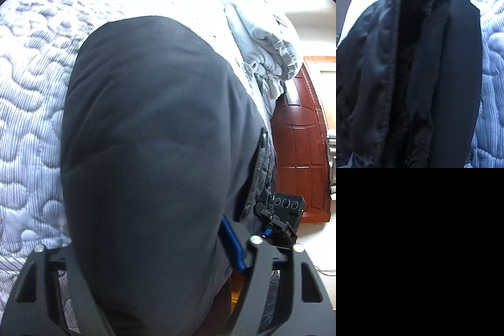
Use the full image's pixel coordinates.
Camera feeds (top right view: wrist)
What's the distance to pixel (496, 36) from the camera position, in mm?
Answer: around 151 mm
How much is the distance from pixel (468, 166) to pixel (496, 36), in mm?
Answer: around 116 mm
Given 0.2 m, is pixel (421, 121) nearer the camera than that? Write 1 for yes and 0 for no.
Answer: 1
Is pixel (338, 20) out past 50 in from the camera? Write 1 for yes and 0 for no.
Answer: 1
